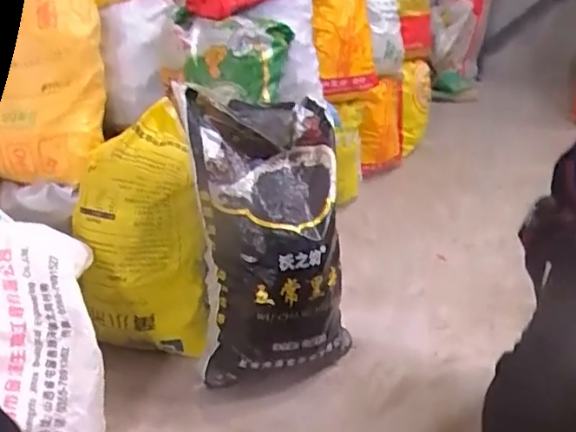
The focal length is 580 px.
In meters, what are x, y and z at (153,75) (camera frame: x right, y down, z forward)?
(-0.298, -0.312, 1.299)

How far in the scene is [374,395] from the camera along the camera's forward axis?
50.02 inches

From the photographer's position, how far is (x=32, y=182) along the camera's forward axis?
132.2 centimetres

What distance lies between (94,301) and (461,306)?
35.34 inches

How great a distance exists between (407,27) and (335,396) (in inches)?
58.80

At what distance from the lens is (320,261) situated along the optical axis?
1.17 meters

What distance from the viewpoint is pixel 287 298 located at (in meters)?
1.14

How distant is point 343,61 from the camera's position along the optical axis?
67.15 inches

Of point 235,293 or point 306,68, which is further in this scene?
point 306,68

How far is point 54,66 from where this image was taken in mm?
1221

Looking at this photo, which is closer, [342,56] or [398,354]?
[398,354]

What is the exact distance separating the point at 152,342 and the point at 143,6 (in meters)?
0.80

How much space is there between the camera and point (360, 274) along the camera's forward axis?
70.79 inches

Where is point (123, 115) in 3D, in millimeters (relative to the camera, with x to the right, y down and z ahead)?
(-395, -241, 1403)

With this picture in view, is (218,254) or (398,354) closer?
(218,254)

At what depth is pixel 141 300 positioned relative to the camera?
1.23 m

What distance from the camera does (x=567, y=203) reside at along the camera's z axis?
35.27 inches

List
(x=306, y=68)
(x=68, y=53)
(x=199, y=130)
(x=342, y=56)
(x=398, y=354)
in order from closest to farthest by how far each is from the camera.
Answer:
1. (x=199, y=130)
2. (x=68, y=53)
3. (x=398, y=354)
4. (x=306, y=68)
5. (x=342, y=56)

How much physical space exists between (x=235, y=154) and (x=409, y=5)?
1.24 metres

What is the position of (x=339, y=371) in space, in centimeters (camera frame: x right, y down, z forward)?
(11.5, 34.8, 130.5)

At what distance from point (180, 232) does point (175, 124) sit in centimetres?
23.6

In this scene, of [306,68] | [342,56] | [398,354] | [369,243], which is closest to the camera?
[398,354]

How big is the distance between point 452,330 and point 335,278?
37.0 centimetres
